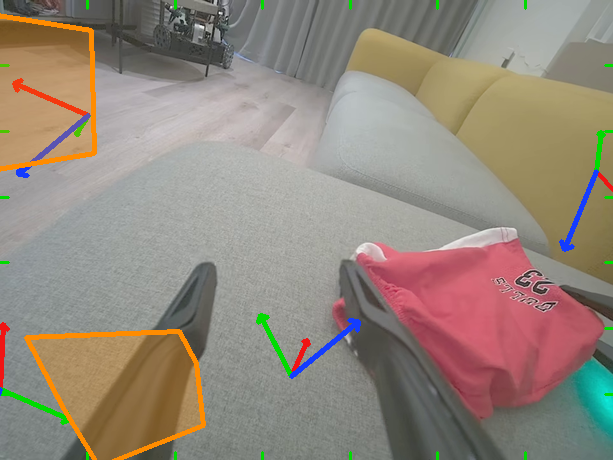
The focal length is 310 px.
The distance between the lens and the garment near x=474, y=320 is 10 in.
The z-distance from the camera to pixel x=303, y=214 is 14 in.
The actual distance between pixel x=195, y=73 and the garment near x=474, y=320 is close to 94 in.
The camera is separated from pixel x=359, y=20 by 115 in.
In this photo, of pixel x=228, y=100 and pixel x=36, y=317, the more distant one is pixel x=228, y=100.
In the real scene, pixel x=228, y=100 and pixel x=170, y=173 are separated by 66 in, point to point.
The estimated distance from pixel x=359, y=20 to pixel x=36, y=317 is 137 in.
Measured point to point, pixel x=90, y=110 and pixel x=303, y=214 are 52 in apart.
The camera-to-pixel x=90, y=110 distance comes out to 48 in.
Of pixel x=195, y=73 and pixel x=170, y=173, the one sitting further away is pixel x=195, y=73.
